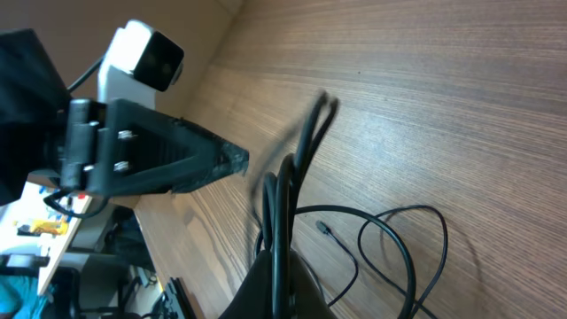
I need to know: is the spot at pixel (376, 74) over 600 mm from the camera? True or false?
False
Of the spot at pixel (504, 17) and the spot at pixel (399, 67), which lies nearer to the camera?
spot at pixel (504, 17)
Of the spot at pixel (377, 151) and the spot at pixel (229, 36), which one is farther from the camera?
spot at pixel (229, 36)
